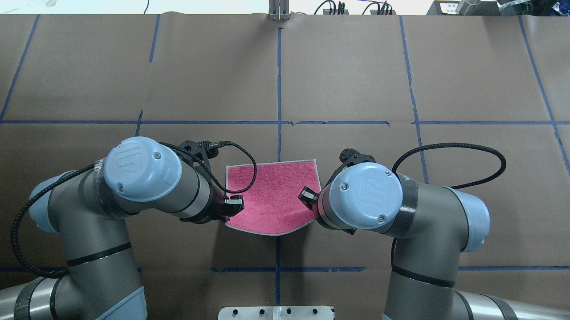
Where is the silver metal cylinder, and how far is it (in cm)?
(465, 7), 107.9 cm
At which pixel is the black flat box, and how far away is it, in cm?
(437, 8), 110.1 cm
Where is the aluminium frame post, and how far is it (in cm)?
(278, 10), 98.9 cm
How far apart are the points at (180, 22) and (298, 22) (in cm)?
38.7
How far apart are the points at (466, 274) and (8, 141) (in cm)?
125.7
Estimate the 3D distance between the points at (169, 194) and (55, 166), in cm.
66.2
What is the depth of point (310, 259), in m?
0.762
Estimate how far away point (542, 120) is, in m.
0.902
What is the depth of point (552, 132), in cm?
89.5
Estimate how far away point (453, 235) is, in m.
0.372
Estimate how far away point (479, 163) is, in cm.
85.8
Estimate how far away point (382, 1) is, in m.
1.142
